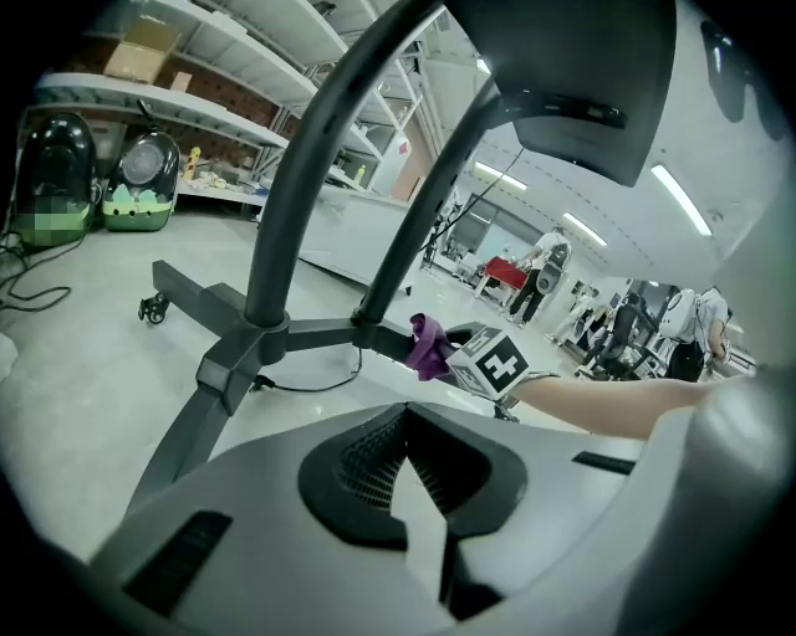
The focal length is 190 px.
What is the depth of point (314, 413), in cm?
28.0
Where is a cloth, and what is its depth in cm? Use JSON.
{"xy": [429, 344], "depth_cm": 35.0}
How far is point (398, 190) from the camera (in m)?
3.708
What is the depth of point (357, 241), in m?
0.755
